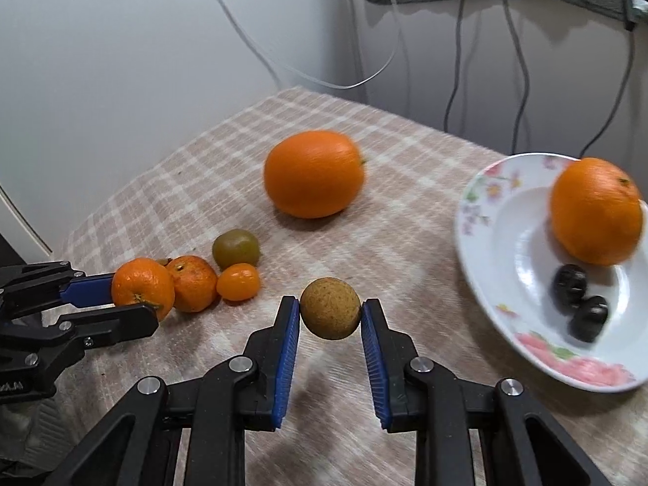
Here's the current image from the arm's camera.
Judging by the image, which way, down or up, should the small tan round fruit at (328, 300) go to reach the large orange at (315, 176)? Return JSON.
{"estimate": "up"}
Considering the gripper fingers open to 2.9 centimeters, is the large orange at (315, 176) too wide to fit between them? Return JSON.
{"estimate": true}
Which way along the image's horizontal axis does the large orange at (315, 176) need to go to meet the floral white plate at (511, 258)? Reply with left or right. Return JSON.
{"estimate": "right"}
